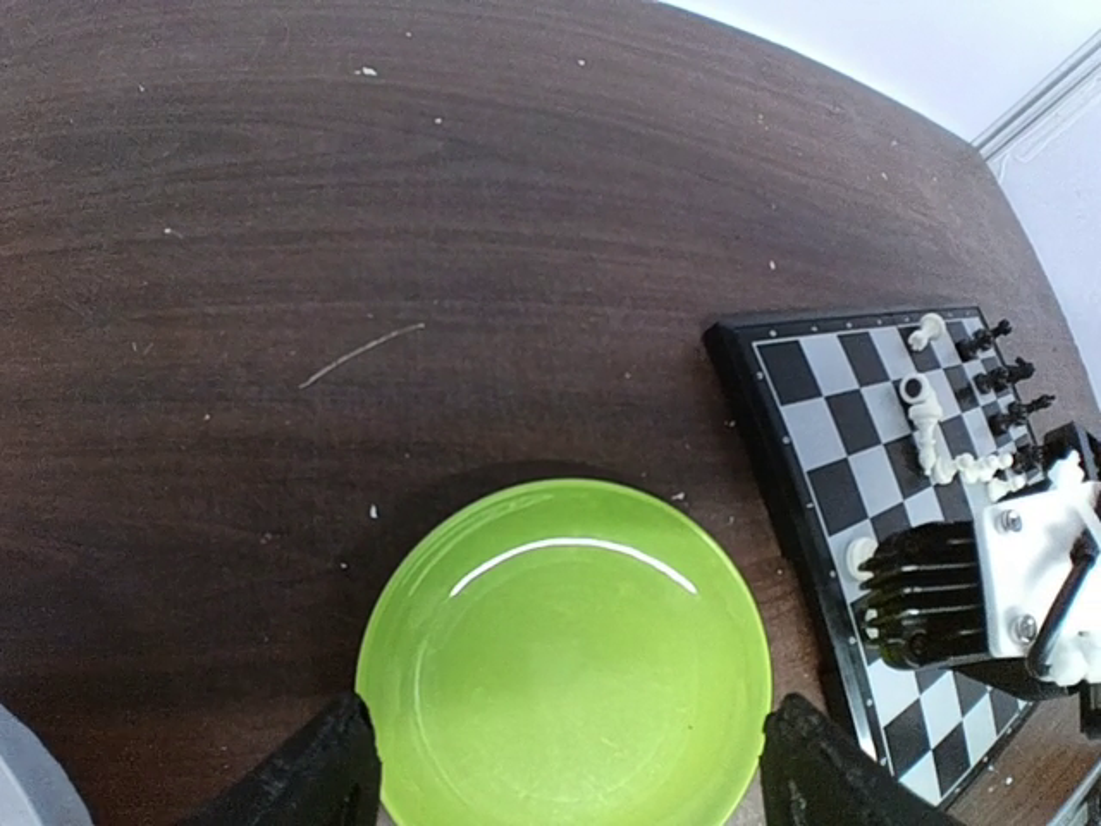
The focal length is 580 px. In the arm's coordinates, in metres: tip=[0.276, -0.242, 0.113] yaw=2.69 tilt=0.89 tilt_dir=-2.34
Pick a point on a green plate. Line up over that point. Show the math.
Green plate: at (563, 658)
Spot straight below the gripper: (469, 696)
Gap right in the picture ≈ 0.033 m
Gap up in the picture ≈ 0.014 m
Picture right, in the arm's axes = (cos(yaw), sin(yaw)) = (cos(2.69), sin(2.69)) = (-0.900, 0.436)
Picture up, in the arm's axes = (-sin(yaw), cos(yaw)) = (-0.436, -0.900)
Move = gap right × picture right + gap up × picture up = 0.033 × (-0.900, 0.436) + 0.014 × (-0.436, -0.900) = (-0.036, 0.002) m
Goal = tip + move = (0.276, -0.242) + (-0.036, 0.002) = (0.240, -0.240) m
Distance to move = √((-0.036)² + 0.002²) = 0.036 m
Lined up to begin with (within 0.02 m)? 0.036 ≥ 0.02, so no
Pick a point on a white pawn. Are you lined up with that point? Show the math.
White pawn: at (934, 327)
Spot straight below the gripper: (469, 696)
Gap right in the picture ≈ 0.265 m
Gap up in the picture ≈ 0.192 m
Picture right, in the arm's axes = (cos(yaw), sin(yaw)) = (cos(2.69), sin(2.69)) = (-0.900, 0.436)
Picture up, in the arm's axes = (-sin(yaw), cos(yaw)) = (-0.436, -0.900)
Move = gap right × picture right + gap up × picture up = 0.265 × (-0.900, 0.436) + 0.192 × (-0.436, -0.900) = (-0.322, -0.057) m
Goal = tip + move = (0.276, -0.242) + (-0.322, -0.057) = (-0.046, -0.299) m
Distance to move = √((-0.322)² + (-0.057)²) = 0.327 m
Lined up (within 0.02 m)? 0.327 ≥ 0.02, so no
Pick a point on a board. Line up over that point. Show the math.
Board: at (809, 382)
Spot straight below the gripper: (469, 696)
Gap right in the picture ≈ 0.151 m
Gap up in the picture ≈ 0.137 m
Picture right, in the arm's axes = (cos(yaw), sin(yaw)) = (cos(2.69), sin(2.69)) = (-0.900, 0.436)
Picture up, in the arm's axes = (-sin(yaw), cos(yaw)) = (-0.436, -0.900)
Move = gap right × picture right + gap up × picture up = 0.151 × (-0.900, 0.436) + 0.137 × (-0.436, -0.900) = (-0.196, -0.057) m
Goal = tip + move = (0.276, -0.242) + (-0.196, -0.057) = (0.080, -0.299) m
Distance to move = √((-0.196)² + (-0.057)²) = 0.204 m
Lined up to begin with (within 0.02 m)? 0.204 ≥ 0.02, so no
